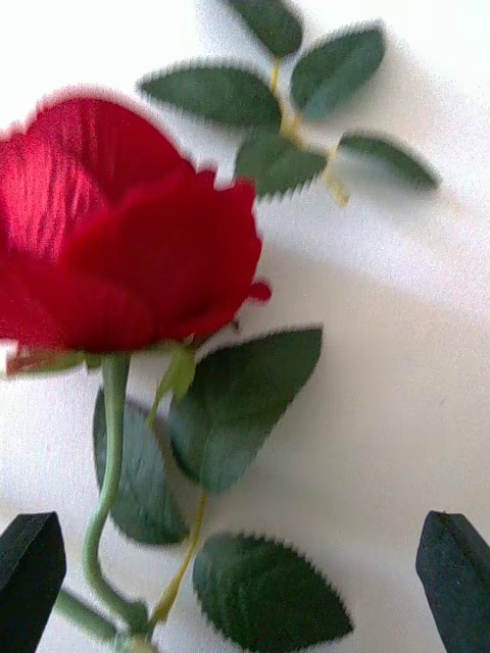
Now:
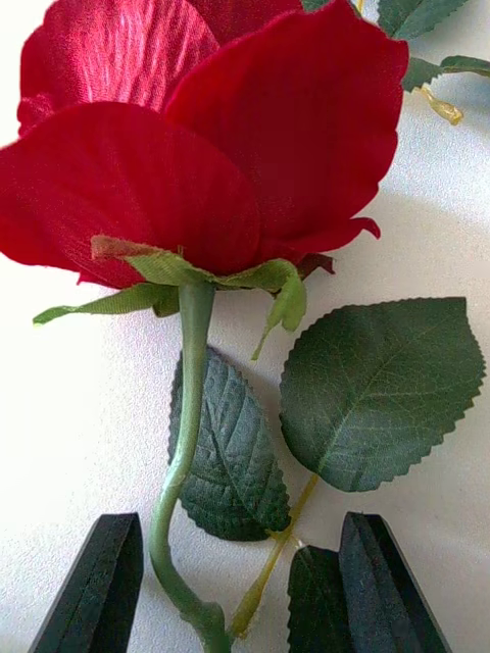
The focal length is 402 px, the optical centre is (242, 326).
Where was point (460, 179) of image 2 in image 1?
[352, 245]
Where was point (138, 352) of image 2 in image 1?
[68, 398]
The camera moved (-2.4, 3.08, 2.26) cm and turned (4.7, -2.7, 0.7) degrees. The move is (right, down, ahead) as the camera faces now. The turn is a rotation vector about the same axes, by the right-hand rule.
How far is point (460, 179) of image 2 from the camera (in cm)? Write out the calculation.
In image 1: (352, 245)
Lens distortion: small
Without the rotation = (352, 245) rotated by (-4.7, 2.7, -0.7) degrees = (370, 277)
Parallax in y = 277 - 179 = 98 px
Pixels from centre = 277 - 326 = -49 px
Depth = (focal length × move down - pixels from centre × move ahead) / parallax = (402 × 3.08 - (-49) × 2.26) / 98 = (1238.16 - (-110.74)) / 98 = 1348.9 / 98 = 13.8 cm
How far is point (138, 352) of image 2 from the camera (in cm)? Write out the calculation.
In image 1: (68, 398)
Lens distortion: small
Without the rotation = (68, 398) rotated by (-4.7, 2.7, -0.7) degrees = (88, 433)
Parallax in y = 433 - 352 = 81 px
Pixels from centre = 433 - 326 = 107 px
Depth = (focal length × move down - pixels from centre × move ahead) / parallax = (402 × 3.08 - 107 × 2.26) / 81 = (1238.16 - 241.82) / 81 = 996.34 / 81 = 12.3 cm
